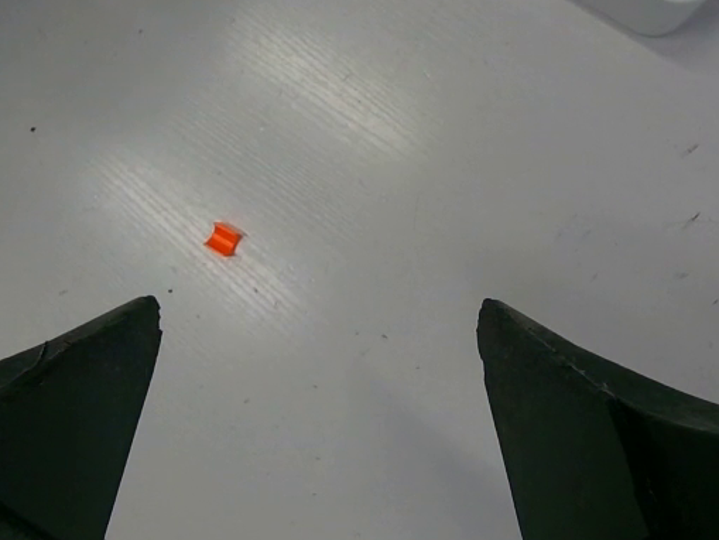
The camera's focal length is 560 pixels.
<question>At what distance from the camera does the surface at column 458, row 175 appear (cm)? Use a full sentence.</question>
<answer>The z-distance from the camera to the surface at column 458, row 175 is 31 cm.</answer>
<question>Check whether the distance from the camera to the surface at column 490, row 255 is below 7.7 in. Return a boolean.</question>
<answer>false</answer>
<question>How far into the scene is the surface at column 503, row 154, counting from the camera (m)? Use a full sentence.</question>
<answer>The surface at column 503, row 154 appears at a camera distance of 0.31 m.</answer>
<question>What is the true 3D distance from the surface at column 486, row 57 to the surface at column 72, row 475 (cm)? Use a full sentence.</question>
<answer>The segment joining the surface at column 486, row 57 and the surface at column 72, row 475 has a length of 29 cm.</answer>
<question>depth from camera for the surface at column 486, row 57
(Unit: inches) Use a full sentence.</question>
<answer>The surface at column 486, row 57 has a depth from the camera of 12 in.</answer>
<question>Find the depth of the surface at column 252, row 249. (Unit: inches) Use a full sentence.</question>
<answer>Measured from the camera, the surface at column 252, row 249 is 13 in away.</answer>
